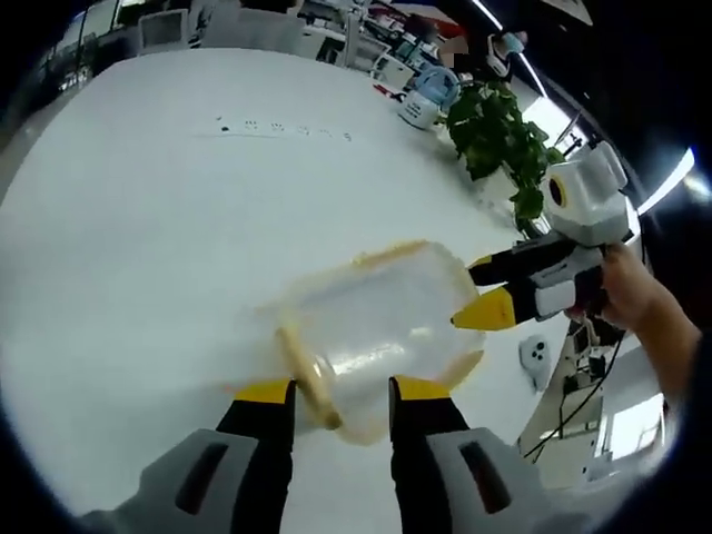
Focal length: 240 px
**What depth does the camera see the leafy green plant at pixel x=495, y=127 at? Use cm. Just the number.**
37

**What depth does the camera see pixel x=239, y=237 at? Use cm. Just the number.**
20

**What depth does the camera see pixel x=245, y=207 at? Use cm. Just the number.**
22

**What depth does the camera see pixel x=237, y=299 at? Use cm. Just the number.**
18

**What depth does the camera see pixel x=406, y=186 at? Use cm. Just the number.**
38

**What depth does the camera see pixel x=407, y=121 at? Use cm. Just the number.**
57

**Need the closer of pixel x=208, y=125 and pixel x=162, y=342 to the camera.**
pixel x=162, y=342

